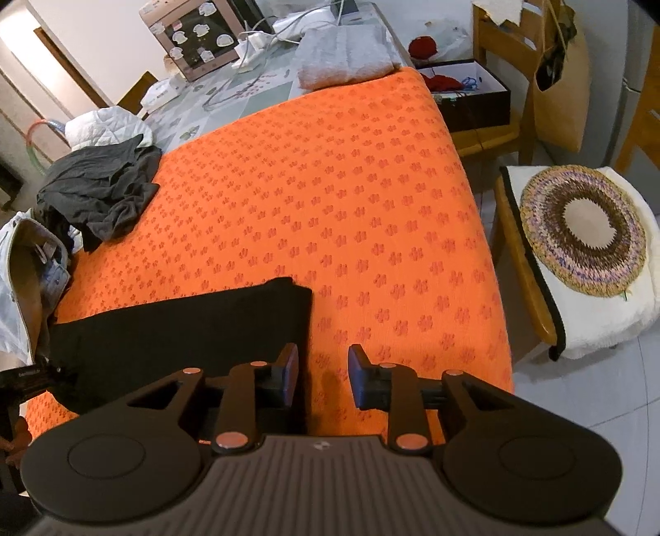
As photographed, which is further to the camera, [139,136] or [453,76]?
[453,76]

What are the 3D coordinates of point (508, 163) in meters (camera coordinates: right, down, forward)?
(0.586, -0.362, 0.800)

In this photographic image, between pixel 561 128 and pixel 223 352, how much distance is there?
2.726ft

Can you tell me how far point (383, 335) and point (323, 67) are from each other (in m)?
0.404

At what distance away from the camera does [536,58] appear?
0.494 m

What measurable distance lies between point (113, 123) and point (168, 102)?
325 millimetres

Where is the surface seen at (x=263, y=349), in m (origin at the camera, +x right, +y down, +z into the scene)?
(-0.044, 0.052, 0.217)

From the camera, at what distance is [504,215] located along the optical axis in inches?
23.52

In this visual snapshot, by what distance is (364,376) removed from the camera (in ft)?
0.316

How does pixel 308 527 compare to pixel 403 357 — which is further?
pixel 403 357

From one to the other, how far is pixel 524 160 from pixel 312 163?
32.04 inches

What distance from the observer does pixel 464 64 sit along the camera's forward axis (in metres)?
0.747

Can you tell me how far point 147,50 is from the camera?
817mm

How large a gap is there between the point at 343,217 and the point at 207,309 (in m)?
0.151

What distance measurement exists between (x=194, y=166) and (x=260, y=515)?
20.25 inches

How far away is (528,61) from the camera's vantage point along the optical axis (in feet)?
1.767

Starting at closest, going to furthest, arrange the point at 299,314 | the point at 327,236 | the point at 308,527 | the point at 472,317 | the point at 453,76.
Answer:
the point at 308,527
the point at 472,317
the point at 299,314
the point at 327,236
the point at 453,76

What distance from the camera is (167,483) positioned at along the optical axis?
4.0cm

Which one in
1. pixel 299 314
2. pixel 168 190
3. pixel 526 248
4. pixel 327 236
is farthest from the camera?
pixel 526 248

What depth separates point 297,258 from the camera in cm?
28.1

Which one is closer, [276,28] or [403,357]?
[403,357]

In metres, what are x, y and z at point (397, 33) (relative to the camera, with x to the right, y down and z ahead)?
(0.246, -0.826, 0.773)

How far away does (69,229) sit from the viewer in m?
0.516
